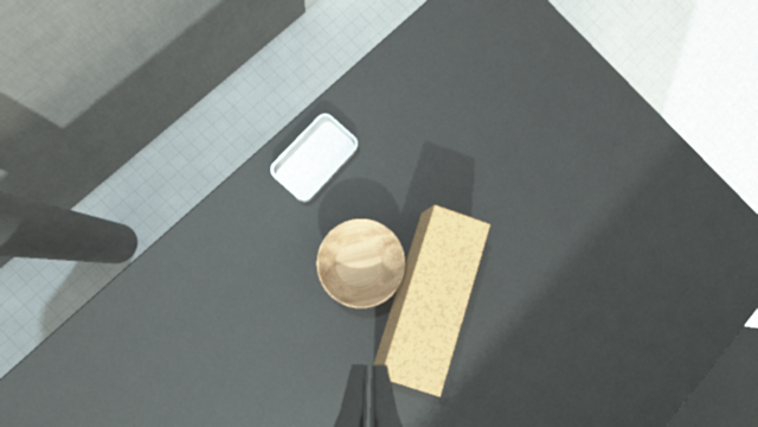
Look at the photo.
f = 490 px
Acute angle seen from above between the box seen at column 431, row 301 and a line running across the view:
72°
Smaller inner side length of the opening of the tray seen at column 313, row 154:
5 cm
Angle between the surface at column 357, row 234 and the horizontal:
58°
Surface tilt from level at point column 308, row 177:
0°
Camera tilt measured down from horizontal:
80°
